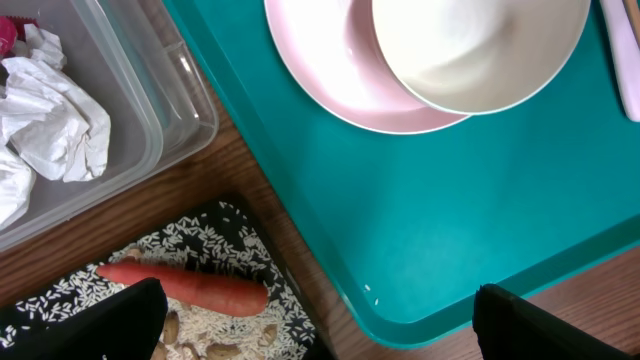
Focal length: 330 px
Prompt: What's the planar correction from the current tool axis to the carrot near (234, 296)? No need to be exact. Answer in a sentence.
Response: Move the gripper 65 millimetres to the left and 114 millimetres down.

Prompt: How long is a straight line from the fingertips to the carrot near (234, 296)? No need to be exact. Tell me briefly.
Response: 172 millimetres in a straight line.

